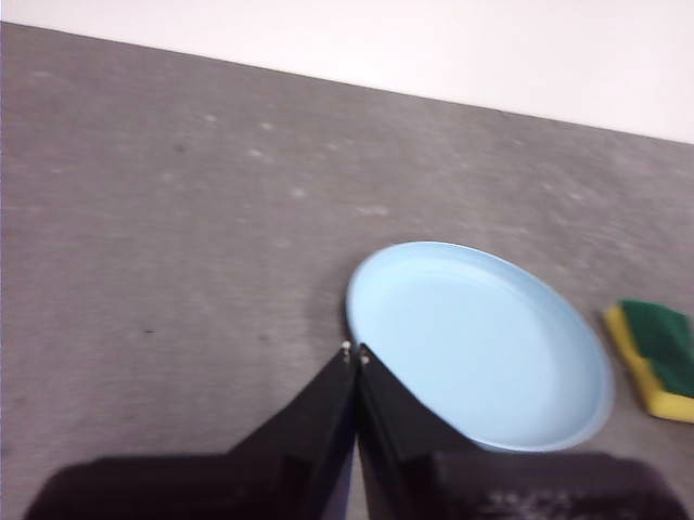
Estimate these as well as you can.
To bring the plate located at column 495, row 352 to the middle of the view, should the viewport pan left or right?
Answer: Right
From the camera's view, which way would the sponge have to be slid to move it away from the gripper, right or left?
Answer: Right
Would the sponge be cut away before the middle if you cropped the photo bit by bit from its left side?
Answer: No
